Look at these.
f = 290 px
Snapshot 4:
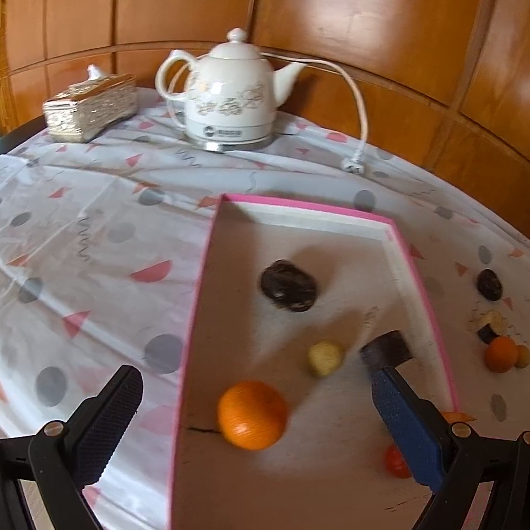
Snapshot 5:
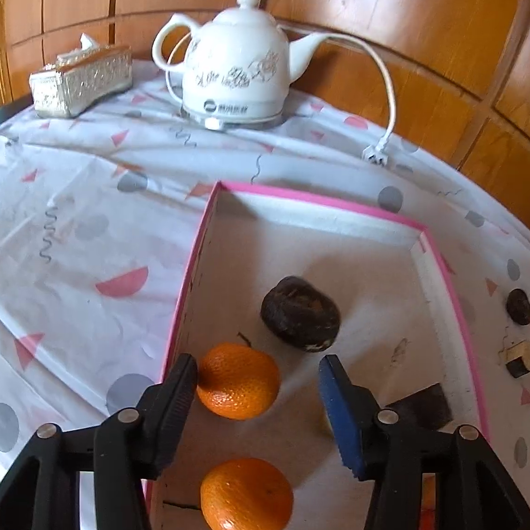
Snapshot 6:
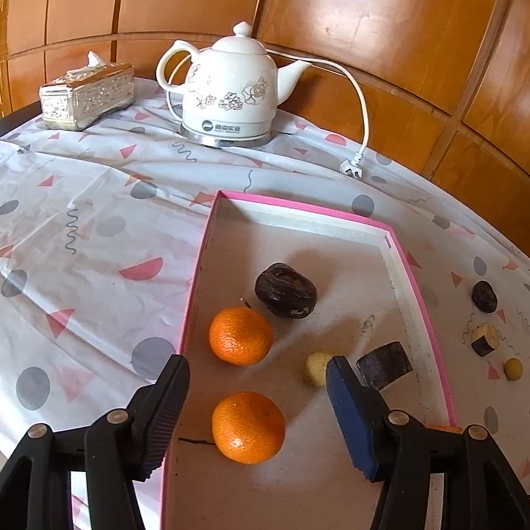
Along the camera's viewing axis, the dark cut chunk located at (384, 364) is 17.2 cm out.
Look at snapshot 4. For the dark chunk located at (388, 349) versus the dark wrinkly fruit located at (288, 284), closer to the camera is the dark chunk.
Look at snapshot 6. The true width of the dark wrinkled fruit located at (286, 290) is 4.6 cm.
